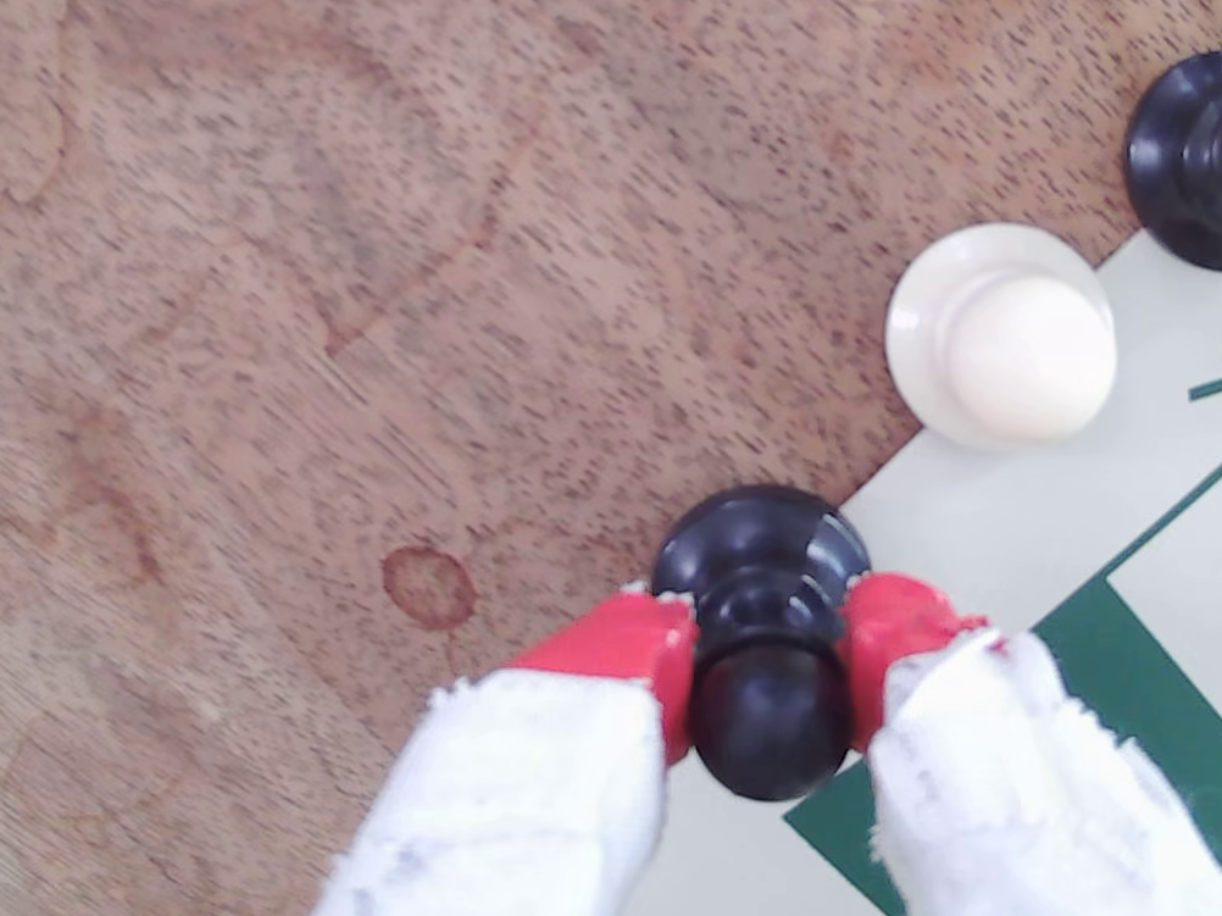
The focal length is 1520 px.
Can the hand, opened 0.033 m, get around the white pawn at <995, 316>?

Yes.

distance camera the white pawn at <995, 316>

It's 11.5 cm away.

